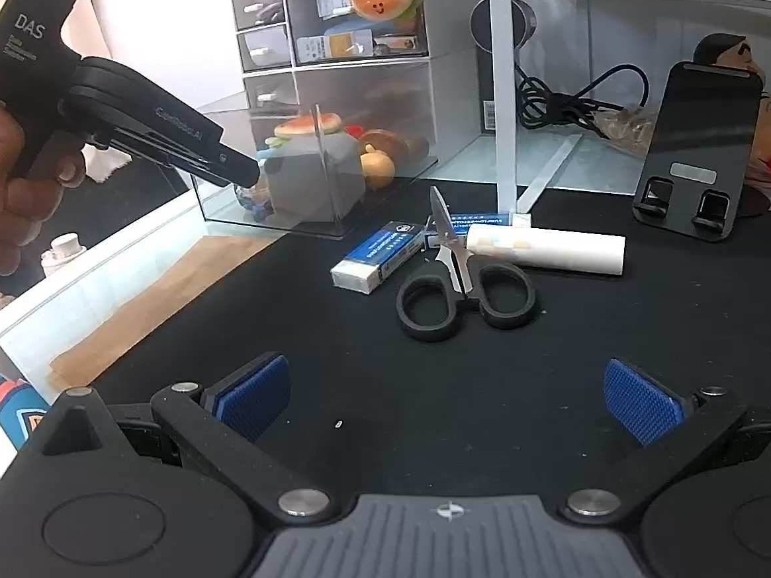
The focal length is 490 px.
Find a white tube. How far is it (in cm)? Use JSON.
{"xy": [525, 247], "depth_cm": 24.5}
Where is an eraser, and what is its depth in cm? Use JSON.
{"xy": [366, 264], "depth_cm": 24.9}
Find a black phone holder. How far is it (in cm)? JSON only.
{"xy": [690, 184], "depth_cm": 27.0}
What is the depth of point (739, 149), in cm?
25.6
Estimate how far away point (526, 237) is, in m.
0.246
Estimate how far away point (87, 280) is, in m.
0.292
